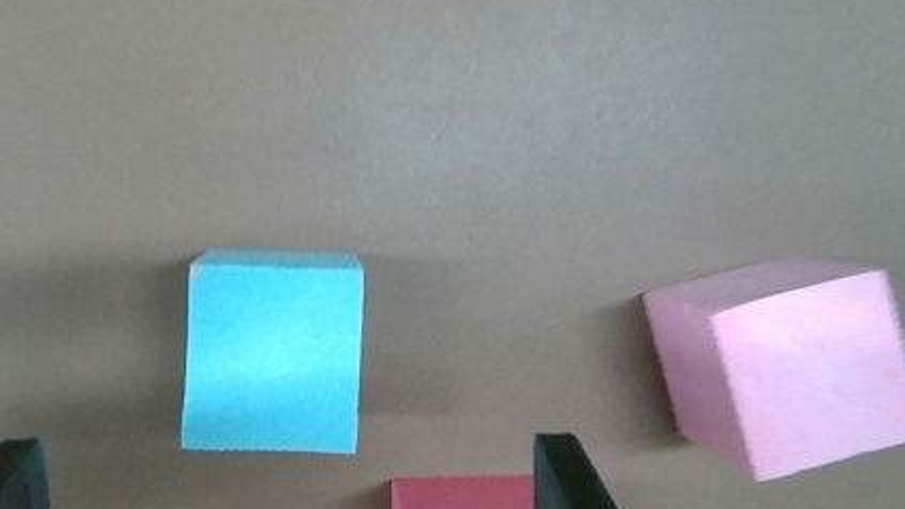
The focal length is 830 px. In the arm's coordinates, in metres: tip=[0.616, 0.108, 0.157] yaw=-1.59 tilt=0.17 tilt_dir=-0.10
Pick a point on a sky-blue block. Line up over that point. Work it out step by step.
Sky-blue block: at (272, 351)
Going straight down, the gripper lands at: (307, 347)
Error right in the picture ≈ -0.011 m
Error up in the picture ≈ -0.001 m
Picture right, in the arm's axes = (cos(yaw), sin(yaw)) = (cos(-1.59), sin(-1.59)) = (-0.019, -1.000)
Picture up, in the arm's axes = (-sin(yaw), cos(yaw)) = (1.000, -0.019)
Move = error right × picture right + error up × picture up = -0.011 × (-0.019, -1.000) + (-0.001) × (1.000, -0.019) = (-0.001, 0.011) m
Goal = tip + move = (0.616, 0.108) + (-0.001, 0.011) = (0.615, 0.119) m
Length of the move = √((-0.001)² + 0.011²) = 0.011 m
Lined up to begin with (within 0.02 m)? 0.011 < 0.02, so yes
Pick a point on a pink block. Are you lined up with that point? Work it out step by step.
Pink block: at (786, 362)
Going straight down, the gripper lands at: (307, 347)
Error right in the picture ≈ 0.161 m
Error up in the picture ≈ -0.009 m
Picture right, in the arm's axes = (cos(yaw), sin(yaw)) = (cos(-1.59), sin(-1.59)) = (-0.019, -1.000)
Picture up, in the arm's axes = (-sin(yaw), cos(yaw)) = (1.000, -0.019)
Move = error right × picture right + error up × picture up = 0.161 × (-0.019, -1.000) + (-0.009) × (1.000, -0.019) = (-0.012, -0.161) m
Goal = tip + move = (0.616, 0.108) + (-0.012, -0.161) = (0.604, -0.053) m
Length of the move = √((-0.012)² + (-0.161)²) = 0.161 m
Lined up (within 0.02 m)? 0.161 ≥ 0.02, so no
